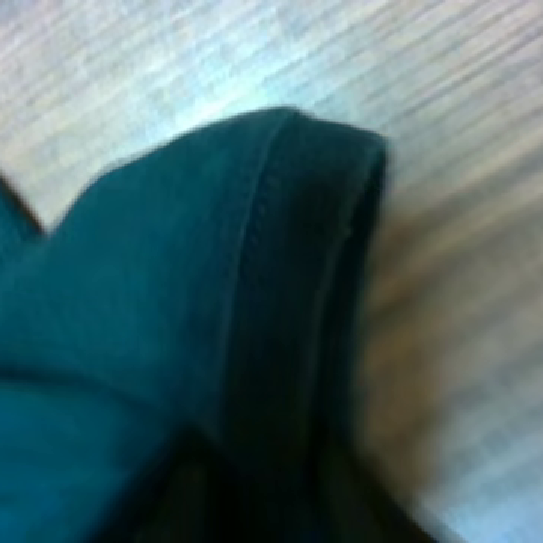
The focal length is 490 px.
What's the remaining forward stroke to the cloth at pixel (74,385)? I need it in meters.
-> 0.007 m
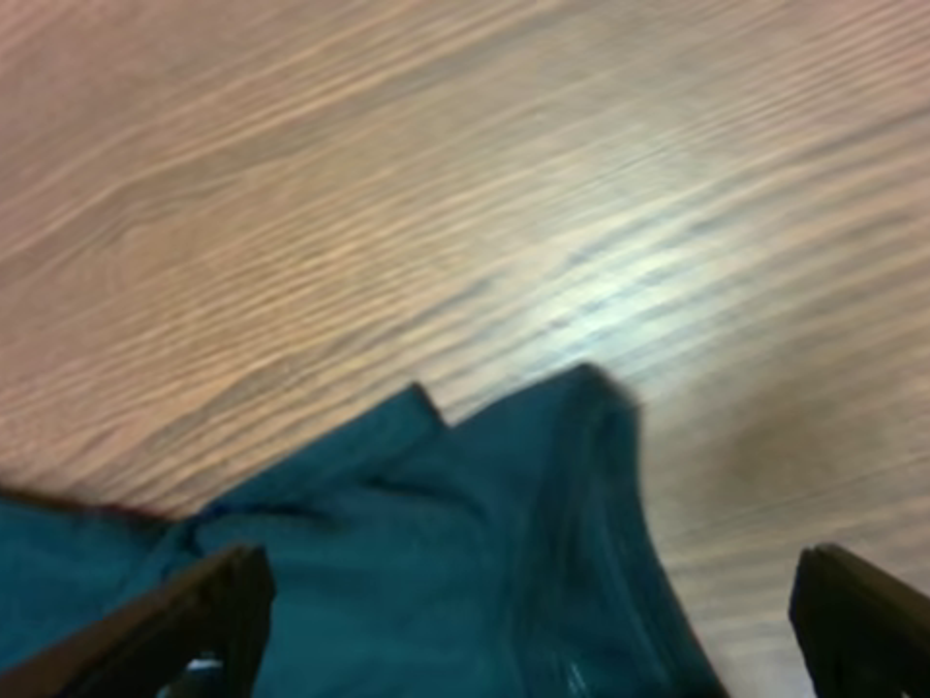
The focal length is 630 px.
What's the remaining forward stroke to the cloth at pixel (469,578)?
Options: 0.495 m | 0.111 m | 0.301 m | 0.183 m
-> 0.111 m
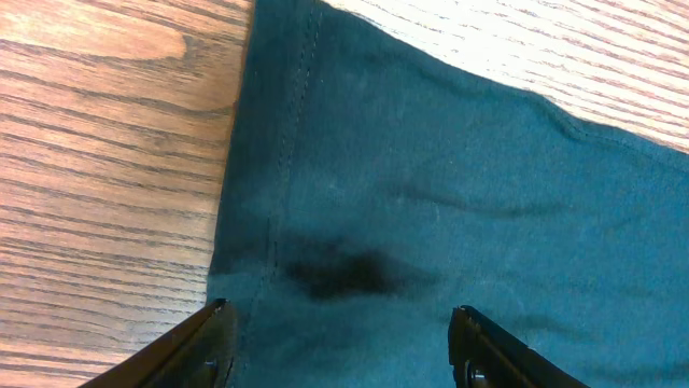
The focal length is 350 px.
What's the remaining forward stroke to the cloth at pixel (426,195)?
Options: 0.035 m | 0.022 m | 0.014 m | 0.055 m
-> 0.055 m
